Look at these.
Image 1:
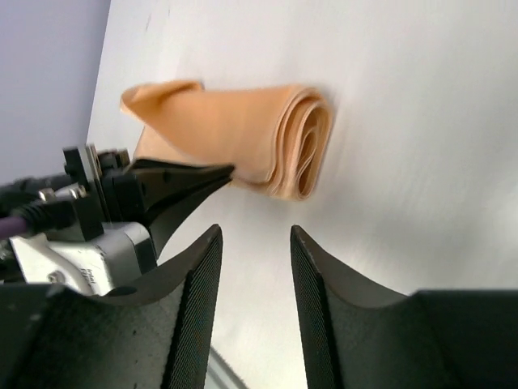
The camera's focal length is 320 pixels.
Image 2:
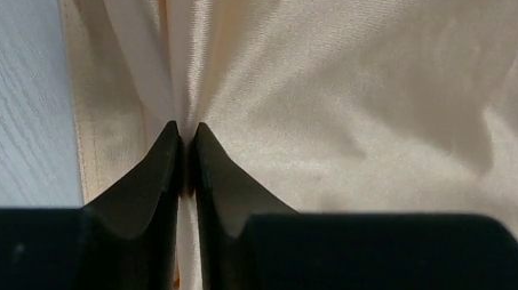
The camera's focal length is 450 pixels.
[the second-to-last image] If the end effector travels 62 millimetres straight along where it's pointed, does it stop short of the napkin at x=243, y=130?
yes
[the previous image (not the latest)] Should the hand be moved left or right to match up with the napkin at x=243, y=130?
With the gripper as reference, the napkin at x=243, y=130 sits to the left.
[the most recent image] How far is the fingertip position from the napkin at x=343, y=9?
Distance from the fingertips to the napkin at x=343, y=9: 79 millimetres.
